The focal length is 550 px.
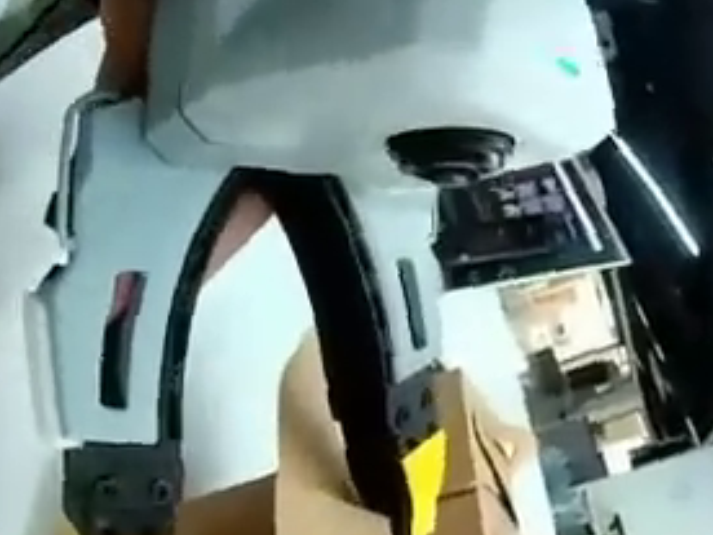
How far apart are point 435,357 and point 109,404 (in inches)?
3.85

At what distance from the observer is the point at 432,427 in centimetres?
16.1

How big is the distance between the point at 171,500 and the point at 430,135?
0.277ft

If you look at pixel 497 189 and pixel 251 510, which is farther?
pixel 497 189

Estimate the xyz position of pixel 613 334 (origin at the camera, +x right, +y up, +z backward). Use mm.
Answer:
(2580, -617, -5041)

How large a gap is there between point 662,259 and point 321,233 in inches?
214.13

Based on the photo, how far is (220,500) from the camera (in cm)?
14.1

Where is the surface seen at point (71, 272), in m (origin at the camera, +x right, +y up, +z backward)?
(-0.052, 0.002, -0.090)

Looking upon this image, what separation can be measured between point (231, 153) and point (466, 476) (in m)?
0.273

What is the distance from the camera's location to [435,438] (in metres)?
0.162

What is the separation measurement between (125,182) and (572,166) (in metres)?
0.759

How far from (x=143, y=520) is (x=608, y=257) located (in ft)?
2.031

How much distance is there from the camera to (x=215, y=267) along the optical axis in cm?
15.0

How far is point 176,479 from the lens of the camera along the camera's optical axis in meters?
0.102

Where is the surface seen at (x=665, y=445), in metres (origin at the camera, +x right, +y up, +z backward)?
(2.960, -1.647, -4.429)

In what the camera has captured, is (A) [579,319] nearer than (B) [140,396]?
No

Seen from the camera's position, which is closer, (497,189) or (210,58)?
(210,58)

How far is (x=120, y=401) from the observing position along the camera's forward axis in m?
0.096

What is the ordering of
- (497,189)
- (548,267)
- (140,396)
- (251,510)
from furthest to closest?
(497,189), (548,267), (251,510), (140,396)

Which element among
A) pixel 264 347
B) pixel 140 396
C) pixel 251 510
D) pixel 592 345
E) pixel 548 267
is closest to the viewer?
pixel 140 396

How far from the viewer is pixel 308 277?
0.158m

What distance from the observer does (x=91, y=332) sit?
0.303 feet

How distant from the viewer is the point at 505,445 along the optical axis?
35.7cm
